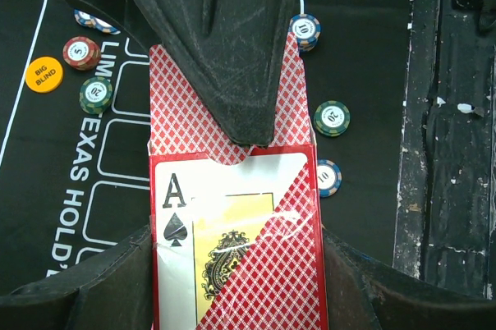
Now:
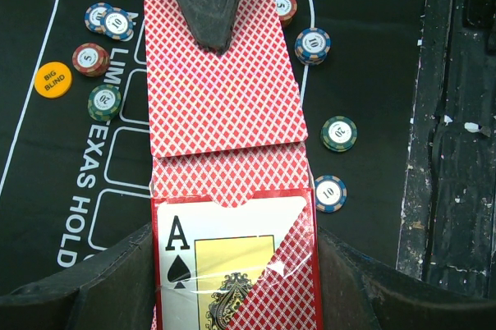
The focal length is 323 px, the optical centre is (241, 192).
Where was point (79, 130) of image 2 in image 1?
[71, 123]
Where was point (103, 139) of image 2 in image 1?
[96, 132]
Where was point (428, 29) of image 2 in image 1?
[417, 12]
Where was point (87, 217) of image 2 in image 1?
[81, 209]
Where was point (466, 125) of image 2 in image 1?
[459, 106]
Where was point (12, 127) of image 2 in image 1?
[4, 123]
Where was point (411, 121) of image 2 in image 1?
[404, 103]
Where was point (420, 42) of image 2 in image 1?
[410, 25]
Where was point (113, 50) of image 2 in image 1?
[104, 43]
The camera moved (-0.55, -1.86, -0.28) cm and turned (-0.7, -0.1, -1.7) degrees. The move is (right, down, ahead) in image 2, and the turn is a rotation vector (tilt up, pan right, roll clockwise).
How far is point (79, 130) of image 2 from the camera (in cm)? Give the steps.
Same point in image 1: (71, 123)
Lens distortion: small
Without the rotation = (71, 123) rotated by (0.7, 0.1, 1.7) degrees = (73, 114)
Parallax in y = 114 - 130 = -16 px
Pixels from centre = 114 - 192 = -78 px
Depth = (focal length * move down - pixels from centre * move ahead) / parallax = (323 * (-1.86) - (-78) * (-0.28)) / (-16) = (-600.78 - 21.84) / (-16) = -622.62 / (-16) = 38.9 cm
